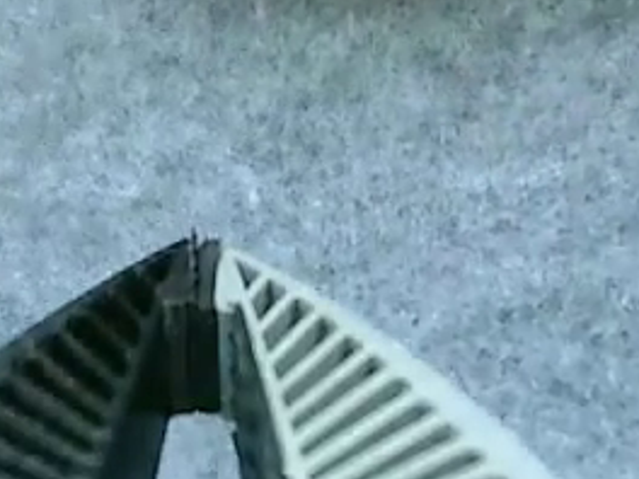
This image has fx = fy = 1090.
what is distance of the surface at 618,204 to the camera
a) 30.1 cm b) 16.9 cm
b)
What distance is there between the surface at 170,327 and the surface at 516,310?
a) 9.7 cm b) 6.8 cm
b)
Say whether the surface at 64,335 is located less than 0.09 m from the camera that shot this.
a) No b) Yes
a)
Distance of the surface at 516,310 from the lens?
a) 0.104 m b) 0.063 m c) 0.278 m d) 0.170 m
d)
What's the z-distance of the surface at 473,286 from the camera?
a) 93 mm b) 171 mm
b)
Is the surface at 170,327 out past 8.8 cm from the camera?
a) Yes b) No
a)
